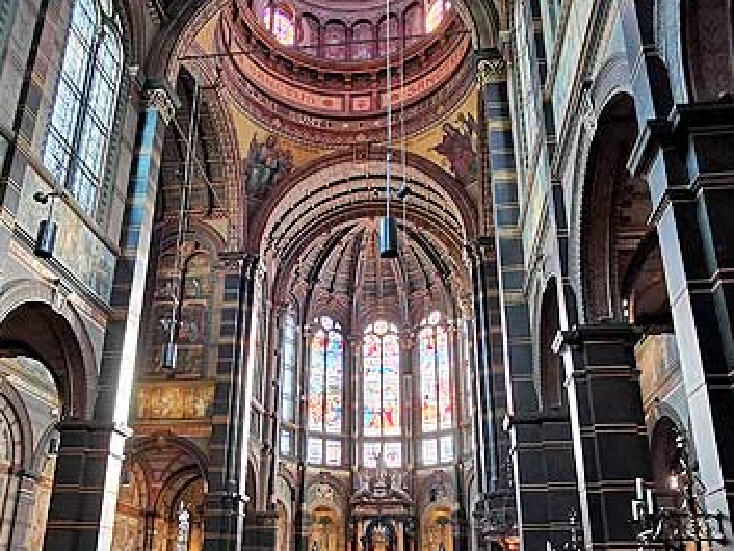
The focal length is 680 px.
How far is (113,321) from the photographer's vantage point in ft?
43.7

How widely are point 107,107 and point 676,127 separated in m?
12.3

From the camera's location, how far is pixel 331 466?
2842 cm

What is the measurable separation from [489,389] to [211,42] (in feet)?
41.5

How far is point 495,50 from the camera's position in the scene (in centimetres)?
1483

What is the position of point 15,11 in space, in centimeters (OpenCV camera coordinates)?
(-556, -415, 1077)

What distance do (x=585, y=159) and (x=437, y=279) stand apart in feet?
77.2

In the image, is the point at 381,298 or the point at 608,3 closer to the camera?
the point at 608,3

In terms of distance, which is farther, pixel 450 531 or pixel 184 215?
pixel 450 531

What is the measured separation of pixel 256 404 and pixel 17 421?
29.7ft

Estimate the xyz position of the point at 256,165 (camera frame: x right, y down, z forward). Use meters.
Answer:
(-3.66, -3.60, 22.47)

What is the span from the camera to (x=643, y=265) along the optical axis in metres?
9.59

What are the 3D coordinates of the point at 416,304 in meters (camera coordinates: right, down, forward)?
(2.31, 1.41, 31.99)

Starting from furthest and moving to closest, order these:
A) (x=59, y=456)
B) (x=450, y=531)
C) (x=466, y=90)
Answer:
1. (x=450, y=531)
2. (x=466, y=90)
3. (x=59, y=456)

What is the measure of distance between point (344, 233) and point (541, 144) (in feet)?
66.2

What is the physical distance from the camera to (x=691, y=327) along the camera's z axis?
442cm

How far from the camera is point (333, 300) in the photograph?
31529mm

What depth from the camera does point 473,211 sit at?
851 inches

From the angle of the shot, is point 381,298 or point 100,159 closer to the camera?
point 100,159

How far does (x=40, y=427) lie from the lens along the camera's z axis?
15930mm

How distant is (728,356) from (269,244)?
2044 cm

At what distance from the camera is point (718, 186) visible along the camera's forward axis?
178 inches

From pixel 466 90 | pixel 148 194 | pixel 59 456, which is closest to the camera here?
pixel 59 456
